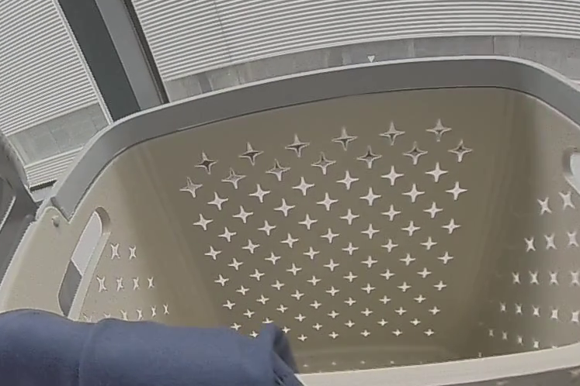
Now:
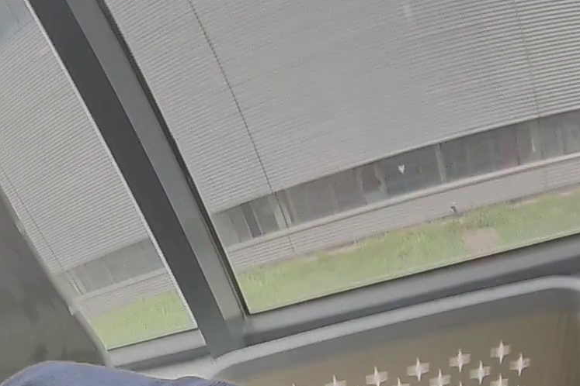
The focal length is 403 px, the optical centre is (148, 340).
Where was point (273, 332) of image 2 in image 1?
hidden
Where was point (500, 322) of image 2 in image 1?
[438, 92]
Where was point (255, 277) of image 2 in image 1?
hidden
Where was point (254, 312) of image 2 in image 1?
hidden
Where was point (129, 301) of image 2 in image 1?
[56, 131]
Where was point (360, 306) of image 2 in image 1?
hidden
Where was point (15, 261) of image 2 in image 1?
out of view
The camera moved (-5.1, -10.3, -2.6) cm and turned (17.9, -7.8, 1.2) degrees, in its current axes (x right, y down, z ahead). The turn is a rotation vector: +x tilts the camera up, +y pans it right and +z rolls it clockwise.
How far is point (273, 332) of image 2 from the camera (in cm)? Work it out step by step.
Match in image 1: hidden, so can't triangulate
Depth ≈ 94.4 cm
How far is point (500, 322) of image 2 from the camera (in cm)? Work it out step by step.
Match in image 1: (438, 92)
Lens distortion: too large to triangulate
Depth ≈ 28.1 cm
